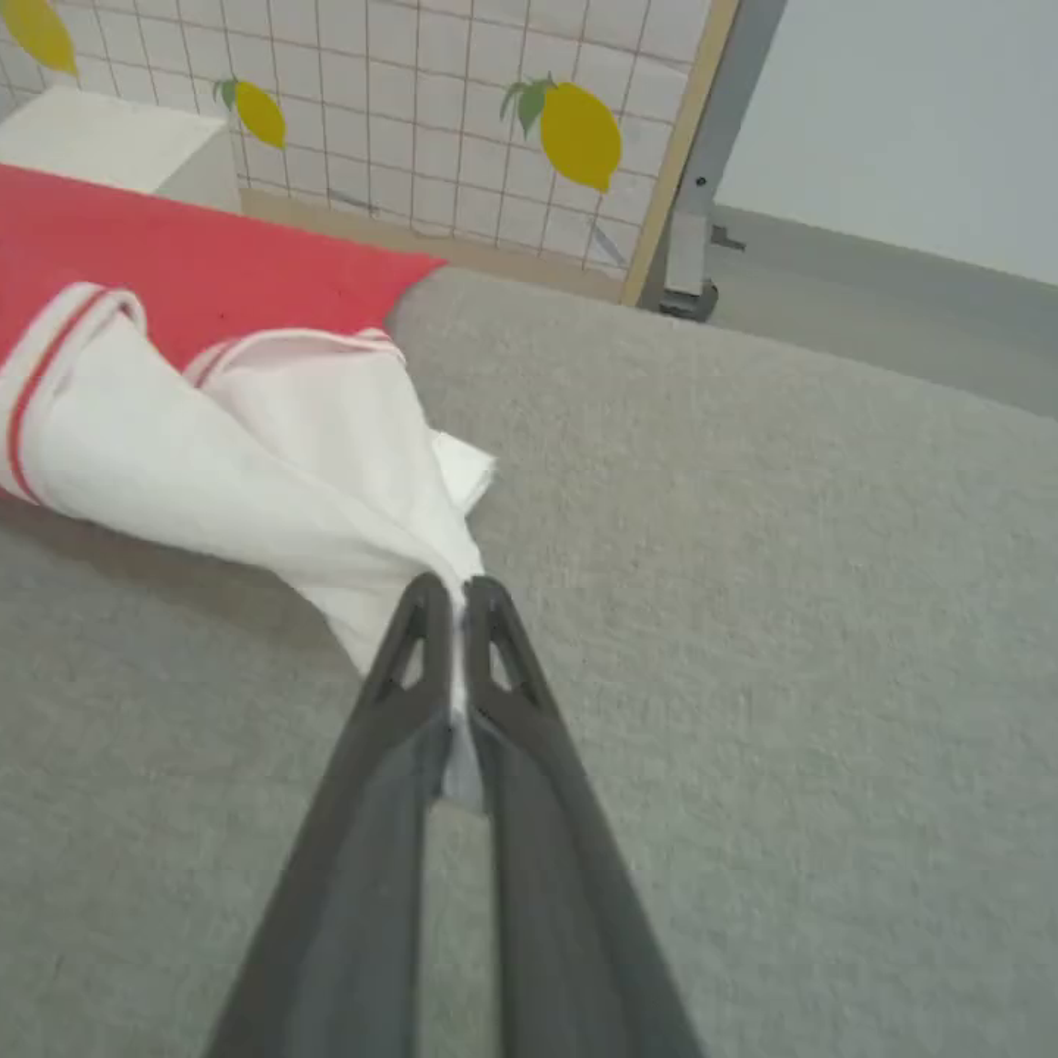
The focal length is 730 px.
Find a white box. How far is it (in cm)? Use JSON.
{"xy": [108, 146], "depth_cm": 75.1}
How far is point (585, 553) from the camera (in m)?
0.210
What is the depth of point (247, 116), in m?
0.781
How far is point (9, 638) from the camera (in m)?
0.179
